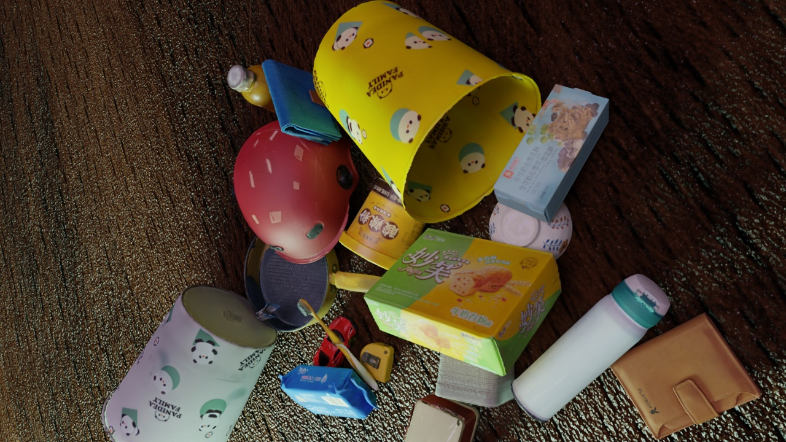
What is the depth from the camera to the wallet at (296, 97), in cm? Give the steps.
Edges: (274, 60), (316, 142)
Actual size parallel to the image plane ≈ 14.1 cm
Size in the image = √((316 - 274)² + (142 - 60)²) = 92 px
Focal length ≈ 560 px
Distance = focal length × actual size / size in the image = 560 × 14.1 / 92 = 85.8 cm
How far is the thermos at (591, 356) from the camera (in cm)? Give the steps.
Edges: (520, 407), (658, 286)
Actual size parallel to the image plane ≈ 23.3 cm
Size in the image = √((658 - 520)² + (407 - 286)²) = 184 px
Distance = focal length × actual size / size in the image = 560 × 23.3 / 184 = 70.9 cm
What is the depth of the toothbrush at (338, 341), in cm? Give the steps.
Edges: (298, 301), (378, 388)
Actual size parallel to the image plane ≈ 18.9 cm
Size in the image = √((378 - 298)² + (388 - 301)²) = 118 px
Distance = focal length × actual size / size in the image = 560 × 18.9 / 118 = 89.7 cm
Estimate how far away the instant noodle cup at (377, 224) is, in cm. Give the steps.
Edges: (392, 189), (351, 251)
Actual size parallel to the image plane ≈ 11.3 cm
Size in the image = √((392 - 351)² + (251 - 189)²) = 74 px
Distance = focal length × actual size / size in the image = 560 × 11.3 / 74 = 85.5 cm
